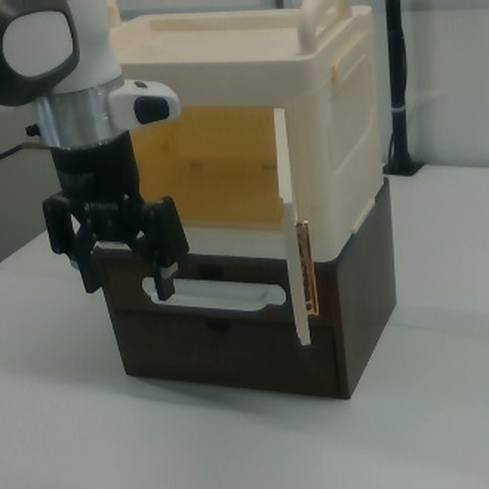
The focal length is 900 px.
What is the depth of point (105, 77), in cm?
79.1
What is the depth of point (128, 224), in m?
0.865
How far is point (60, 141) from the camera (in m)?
0.805
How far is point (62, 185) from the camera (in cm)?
84.7
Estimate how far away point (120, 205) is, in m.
0.857
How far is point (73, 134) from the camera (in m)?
0.798
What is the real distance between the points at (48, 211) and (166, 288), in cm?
14.3
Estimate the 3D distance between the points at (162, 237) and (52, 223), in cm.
13.1
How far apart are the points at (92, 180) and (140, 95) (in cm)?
8.8
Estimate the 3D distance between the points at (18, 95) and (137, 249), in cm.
20.0
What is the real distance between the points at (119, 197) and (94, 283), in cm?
12.5
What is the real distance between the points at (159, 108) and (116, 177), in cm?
7.4
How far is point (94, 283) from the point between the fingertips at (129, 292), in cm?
4.4
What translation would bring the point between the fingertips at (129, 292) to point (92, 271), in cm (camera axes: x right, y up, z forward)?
-4.0, 2.2, 1.1
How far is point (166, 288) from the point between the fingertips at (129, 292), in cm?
5.5
